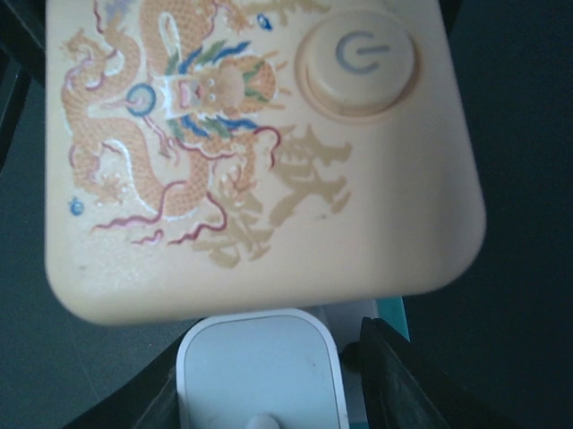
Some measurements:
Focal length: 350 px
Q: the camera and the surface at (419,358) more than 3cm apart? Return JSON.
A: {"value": true}
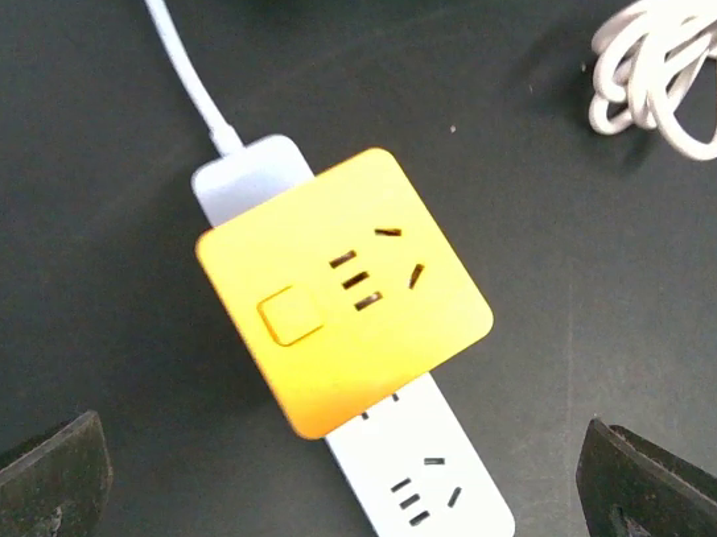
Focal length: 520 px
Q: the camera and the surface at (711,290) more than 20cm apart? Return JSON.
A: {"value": true}
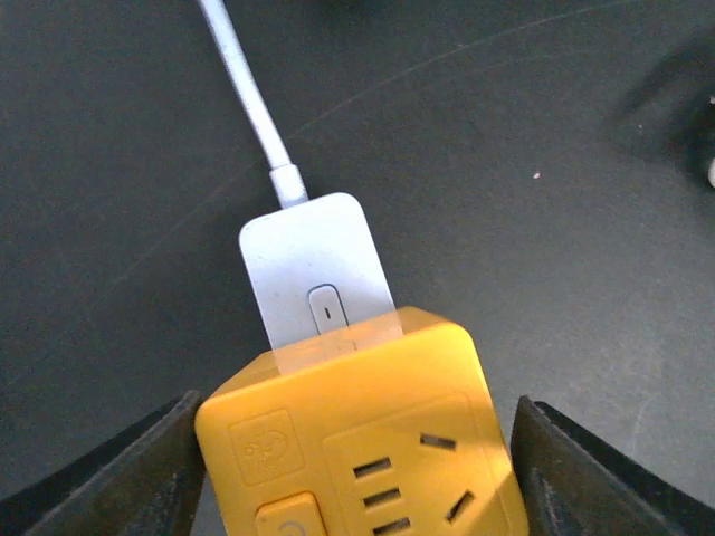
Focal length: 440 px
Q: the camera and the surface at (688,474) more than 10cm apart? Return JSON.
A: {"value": true}
